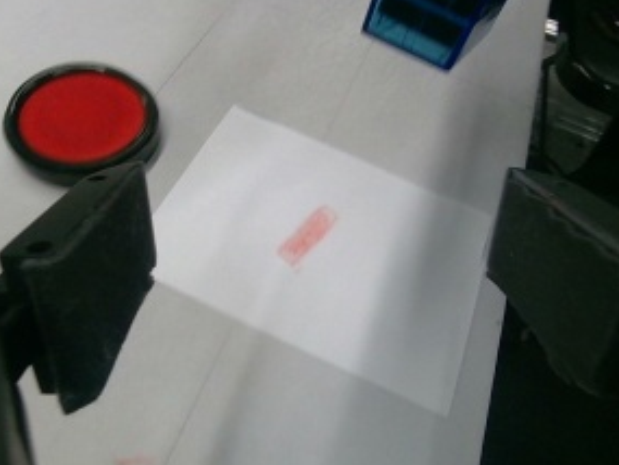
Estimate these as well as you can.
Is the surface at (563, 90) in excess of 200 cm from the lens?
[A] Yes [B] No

B

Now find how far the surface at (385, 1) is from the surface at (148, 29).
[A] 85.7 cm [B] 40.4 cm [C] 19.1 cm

C

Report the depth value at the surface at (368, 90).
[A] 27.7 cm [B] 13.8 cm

A

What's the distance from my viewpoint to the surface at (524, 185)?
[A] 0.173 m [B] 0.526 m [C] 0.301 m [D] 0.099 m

D

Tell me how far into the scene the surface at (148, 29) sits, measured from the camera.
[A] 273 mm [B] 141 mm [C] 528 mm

A

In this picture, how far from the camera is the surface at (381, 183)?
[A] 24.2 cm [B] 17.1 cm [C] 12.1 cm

A

